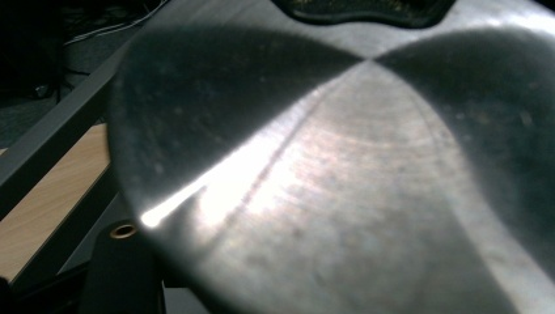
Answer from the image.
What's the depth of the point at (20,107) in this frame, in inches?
Estimated at 51.2 inches.

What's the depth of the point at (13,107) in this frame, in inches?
Estimated at 51.0 inches.

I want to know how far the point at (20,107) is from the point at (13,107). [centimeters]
Just about 2.7 centimeters.

